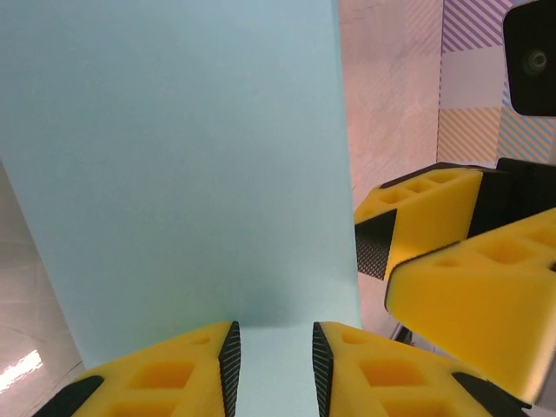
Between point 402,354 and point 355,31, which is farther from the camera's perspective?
point 355,31

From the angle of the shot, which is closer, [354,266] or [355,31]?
[354,266]

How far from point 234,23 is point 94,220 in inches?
2.39

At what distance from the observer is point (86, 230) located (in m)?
0.091

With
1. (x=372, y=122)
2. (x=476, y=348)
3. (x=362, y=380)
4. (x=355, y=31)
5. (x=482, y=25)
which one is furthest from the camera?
(x=482, y=25)

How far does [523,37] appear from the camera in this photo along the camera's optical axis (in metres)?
0.123

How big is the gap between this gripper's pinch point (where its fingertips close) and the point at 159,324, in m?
0.034

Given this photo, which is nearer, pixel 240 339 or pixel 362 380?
pixel 362 380

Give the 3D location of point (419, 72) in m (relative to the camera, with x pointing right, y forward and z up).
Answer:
(0.176, 0.408, 0.165)

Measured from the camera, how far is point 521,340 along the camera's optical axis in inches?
3.08

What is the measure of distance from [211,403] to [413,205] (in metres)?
0.097

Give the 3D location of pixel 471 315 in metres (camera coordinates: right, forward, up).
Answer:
(0.049, 0.083, -0.026)

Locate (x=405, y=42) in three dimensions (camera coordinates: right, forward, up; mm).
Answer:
(138, 354, 175)

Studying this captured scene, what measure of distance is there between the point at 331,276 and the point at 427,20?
1.427ft

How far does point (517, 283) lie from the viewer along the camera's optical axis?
76mm

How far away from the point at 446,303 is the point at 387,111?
0.943ft

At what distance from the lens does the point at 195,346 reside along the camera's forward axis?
74 mm

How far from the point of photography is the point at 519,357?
0.260 feet

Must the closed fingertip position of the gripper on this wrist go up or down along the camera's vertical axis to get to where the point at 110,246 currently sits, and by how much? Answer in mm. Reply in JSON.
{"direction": "up", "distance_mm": 25}

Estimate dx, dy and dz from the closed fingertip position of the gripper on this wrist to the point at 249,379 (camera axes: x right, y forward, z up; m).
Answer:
(-0.008, 0.012, -0.017)

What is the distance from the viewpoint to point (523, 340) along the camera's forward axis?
0.078 m

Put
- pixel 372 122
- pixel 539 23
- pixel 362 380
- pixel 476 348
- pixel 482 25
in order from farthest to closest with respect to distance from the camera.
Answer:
pixel 482 25
pixel 372 122
pixel 539 23
pixel 476 348
pixel 362 380

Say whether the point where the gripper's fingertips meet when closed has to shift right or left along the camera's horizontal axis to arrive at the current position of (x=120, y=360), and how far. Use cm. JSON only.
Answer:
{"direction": "left", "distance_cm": 3.2}

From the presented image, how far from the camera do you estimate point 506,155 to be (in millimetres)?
547

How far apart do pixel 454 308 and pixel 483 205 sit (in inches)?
2.75

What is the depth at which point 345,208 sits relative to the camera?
94 mm

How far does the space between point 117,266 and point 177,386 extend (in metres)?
0.040
